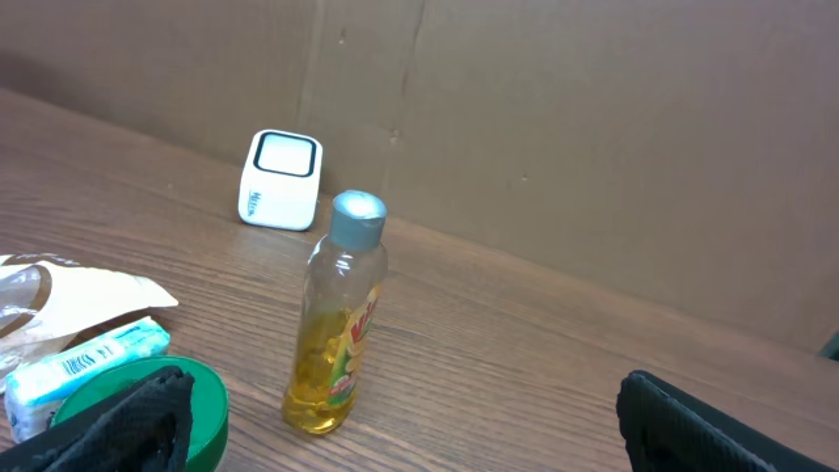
wrist-cam gripper alignment to the green-lidded jar located at (207, 437) (mm; positive means right and down) = -89, 82
end effector approach offset of the green-lidded jar located at (207, 437) (mm) = 55
the bottle located at (348, 261) distance from fingertips (mm) = 150
